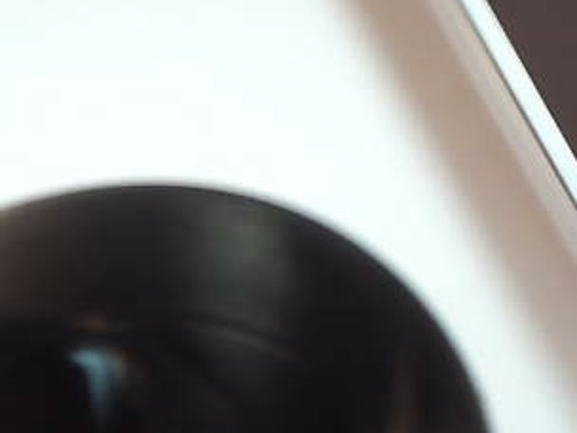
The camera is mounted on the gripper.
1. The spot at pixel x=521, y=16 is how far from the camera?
About 52.1 cm.
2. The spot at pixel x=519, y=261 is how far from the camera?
About 50.0 cm.
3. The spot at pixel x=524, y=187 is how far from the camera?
About 53.2 cm.
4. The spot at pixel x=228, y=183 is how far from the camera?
About 38.2 cm.
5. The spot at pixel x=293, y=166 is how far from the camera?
About 41.2 cm.
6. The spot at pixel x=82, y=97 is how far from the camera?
About 35.0 cm.
